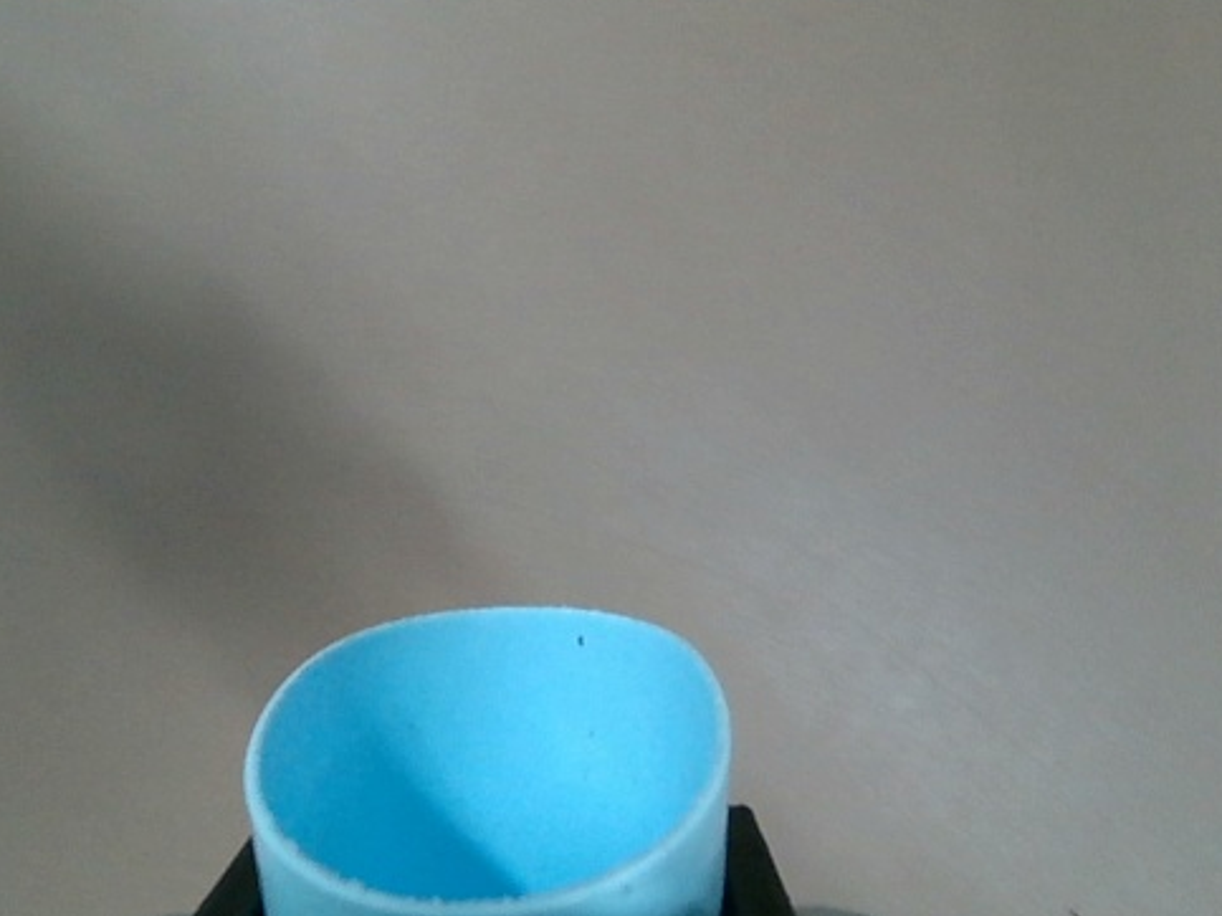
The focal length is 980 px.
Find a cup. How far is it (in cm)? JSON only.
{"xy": [492, 790], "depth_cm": 18.2}
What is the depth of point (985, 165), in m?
0.348
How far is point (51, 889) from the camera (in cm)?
35.0
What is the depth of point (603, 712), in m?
0.173
